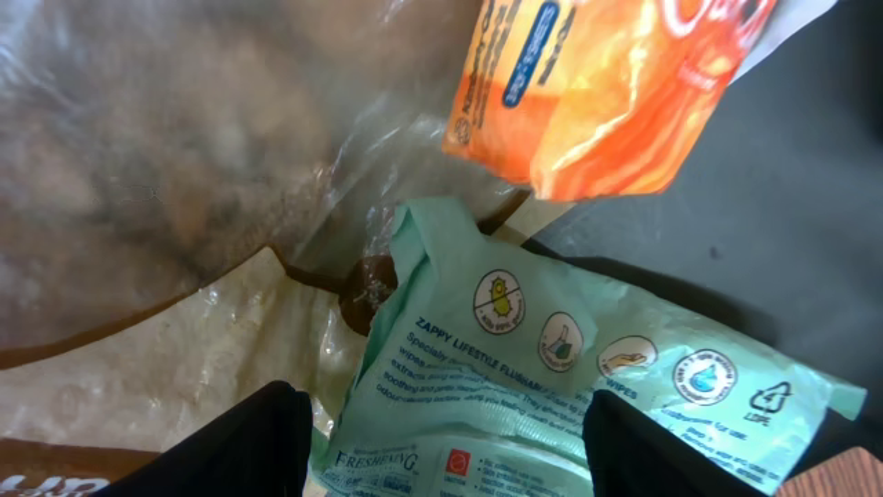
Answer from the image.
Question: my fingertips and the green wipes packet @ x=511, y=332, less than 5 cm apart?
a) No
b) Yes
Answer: b)

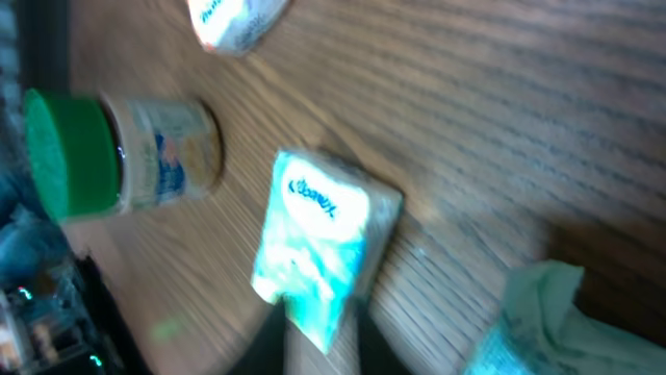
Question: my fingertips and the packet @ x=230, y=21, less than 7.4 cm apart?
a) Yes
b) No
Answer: b)

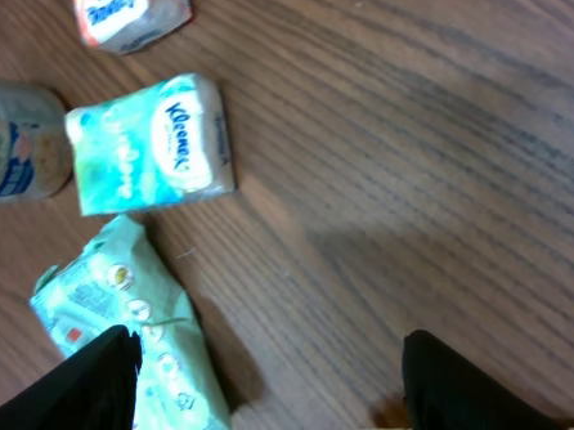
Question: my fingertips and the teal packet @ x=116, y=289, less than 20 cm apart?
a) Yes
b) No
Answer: a)

